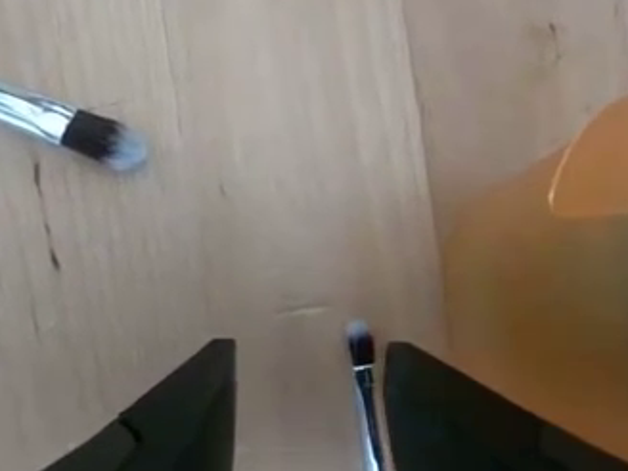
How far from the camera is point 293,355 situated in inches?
3.82

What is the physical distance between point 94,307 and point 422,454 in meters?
0.053

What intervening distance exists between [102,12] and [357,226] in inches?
2.00

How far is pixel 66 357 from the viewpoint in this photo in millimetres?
92

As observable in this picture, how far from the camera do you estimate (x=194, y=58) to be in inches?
3.73

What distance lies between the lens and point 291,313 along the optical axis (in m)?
0.097

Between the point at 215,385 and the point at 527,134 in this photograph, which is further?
the point at 527,134

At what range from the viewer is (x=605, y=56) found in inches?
4.23

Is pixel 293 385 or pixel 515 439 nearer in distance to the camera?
pixel 515 439

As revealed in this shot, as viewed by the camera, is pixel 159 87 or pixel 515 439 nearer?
pixel 515 439

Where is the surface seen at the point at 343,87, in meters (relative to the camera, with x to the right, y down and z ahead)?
(0.004, -0.023, 0.099)

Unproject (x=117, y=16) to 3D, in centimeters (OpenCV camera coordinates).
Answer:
(-3.0, -3.3, 9.2)

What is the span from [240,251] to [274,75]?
28 mm

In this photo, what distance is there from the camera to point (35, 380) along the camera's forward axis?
3.58 inches

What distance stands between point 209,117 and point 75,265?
0.031 meters

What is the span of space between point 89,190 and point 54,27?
0.081 feet

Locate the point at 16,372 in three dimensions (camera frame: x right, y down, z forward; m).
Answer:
(-0.046, 0.021, 0.090)

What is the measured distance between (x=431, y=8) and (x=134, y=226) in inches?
2.29

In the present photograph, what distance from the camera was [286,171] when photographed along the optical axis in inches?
3.84

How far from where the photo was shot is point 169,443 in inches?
2.61

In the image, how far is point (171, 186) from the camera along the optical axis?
0.310 feet
